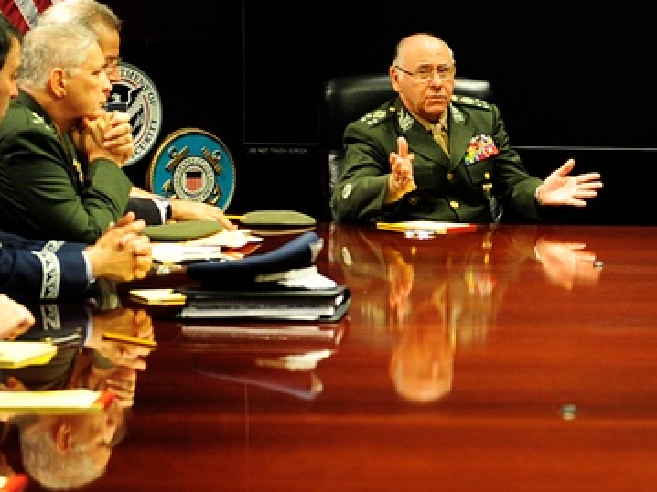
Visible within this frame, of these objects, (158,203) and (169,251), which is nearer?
(169,251)

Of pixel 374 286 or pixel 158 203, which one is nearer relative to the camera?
pixel 374 286

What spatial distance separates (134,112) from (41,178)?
3.65 meters

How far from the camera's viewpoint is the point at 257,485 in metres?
2.01

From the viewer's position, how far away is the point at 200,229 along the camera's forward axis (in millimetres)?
4838

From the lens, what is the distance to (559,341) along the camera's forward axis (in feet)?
9.96

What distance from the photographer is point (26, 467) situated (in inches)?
82.8

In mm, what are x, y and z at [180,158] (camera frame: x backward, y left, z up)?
(-7871, 624, 373)

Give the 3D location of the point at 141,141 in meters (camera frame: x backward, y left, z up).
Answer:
(-7.94, 0.79, 0.45)

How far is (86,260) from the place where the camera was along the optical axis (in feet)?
12.0

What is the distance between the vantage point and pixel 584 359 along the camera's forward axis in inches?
112

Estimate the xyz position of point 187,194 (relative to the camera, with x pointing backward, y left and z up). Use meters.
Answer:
(-7.89, 0.59, 0.22)

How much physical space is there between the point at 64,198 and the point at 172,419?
1.96 meters

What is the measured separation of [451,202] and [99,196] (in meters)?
1.56

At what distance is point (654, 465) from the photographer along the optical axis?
2079mm

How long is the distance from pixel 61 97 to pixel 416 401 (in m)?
2.10

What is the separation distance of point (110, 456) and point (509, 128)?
18.7 ft

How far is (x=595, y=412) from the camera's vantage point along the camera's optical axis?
7.90ft

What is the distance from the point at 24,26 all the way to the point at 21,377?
17.5 feet

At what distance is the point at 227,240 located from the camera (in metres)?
4.74
